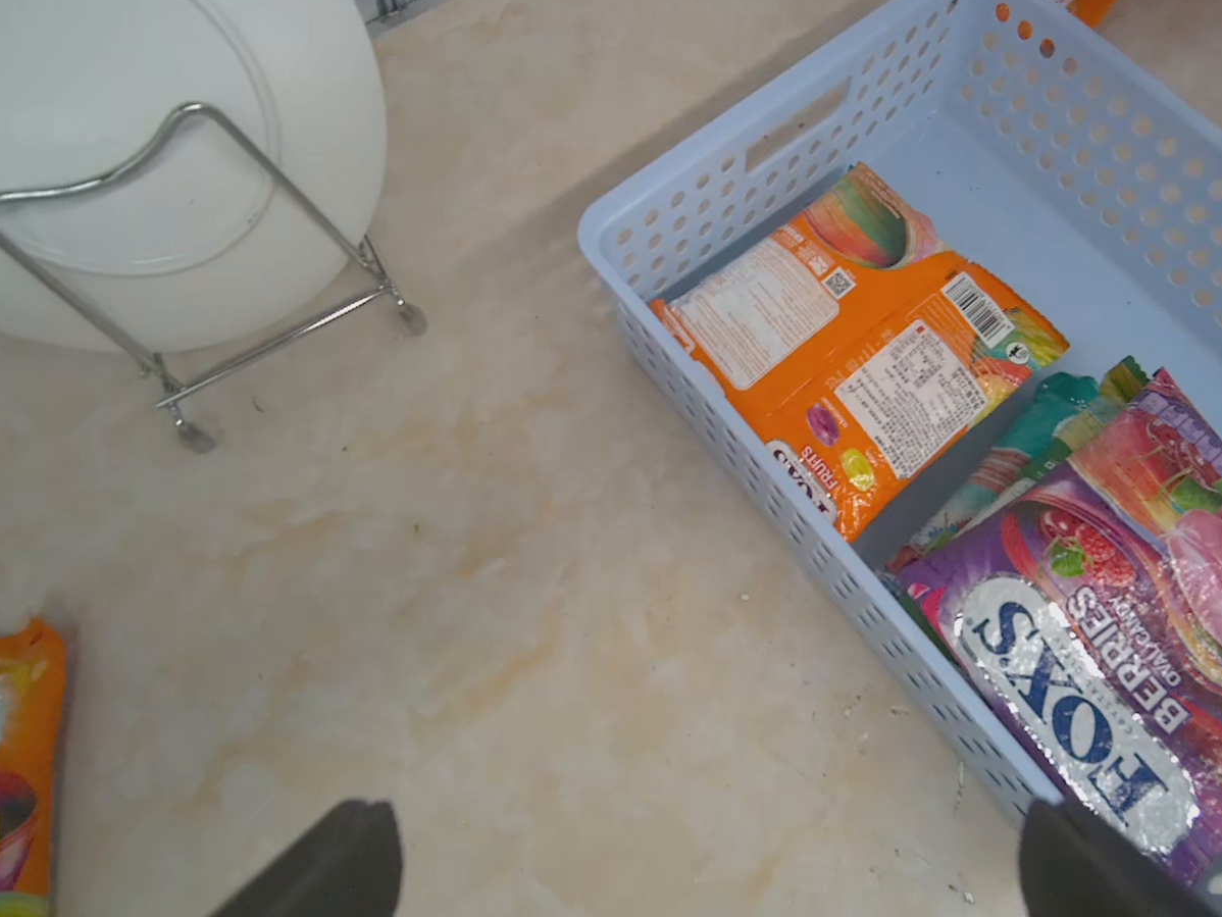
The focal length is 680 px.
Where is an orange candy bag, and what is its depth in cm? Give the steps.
Position in the image: (866, 341)
Edge pixels: (774, 233), (955, 439)
Size in the image = √((955 − 774)² + (439 − 233)²) = 274 px
Real size ≈ 12.0 cm
Depth = focal length × real size ÷ size in the image = 680 × 12.0 ÷ 274 = 29.8 cm
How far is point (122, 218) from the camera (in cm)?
25.6
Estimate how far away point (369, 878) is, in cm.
8.5
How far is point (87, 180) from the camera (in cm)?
24.1
